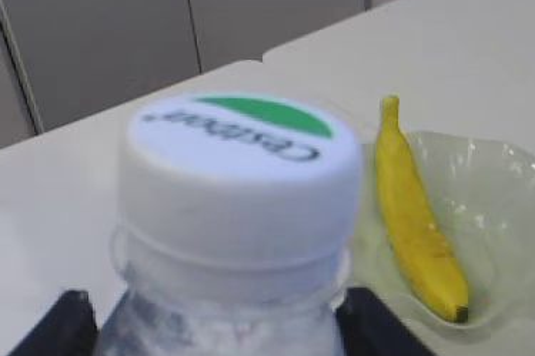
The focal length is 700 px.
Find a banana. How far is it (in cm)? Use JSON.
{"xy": [417, 221], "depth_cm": 56.7}
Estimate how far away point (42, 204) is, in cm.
71.9
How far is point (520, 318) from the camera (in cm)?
51.6
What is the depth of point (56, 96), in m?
1.565
